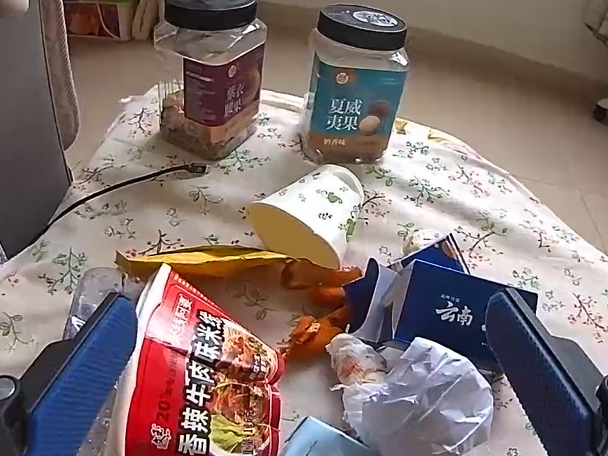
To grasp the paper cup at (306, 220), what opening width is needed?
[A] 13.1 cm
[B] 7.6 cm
[B] 7.6 cm
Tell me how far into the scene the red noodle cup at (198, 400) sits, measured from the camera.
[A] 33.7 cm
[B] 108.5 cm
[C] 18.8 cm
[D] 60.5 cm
[C] 18.8 cm
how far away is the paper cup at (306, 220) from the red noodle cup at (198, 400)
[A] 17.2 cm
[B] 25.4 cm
[A] 17.2 cm
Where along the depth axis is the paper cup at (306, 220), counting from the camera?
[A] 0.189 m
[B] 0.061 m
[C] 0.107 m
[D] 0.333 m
[D] 0.333 m
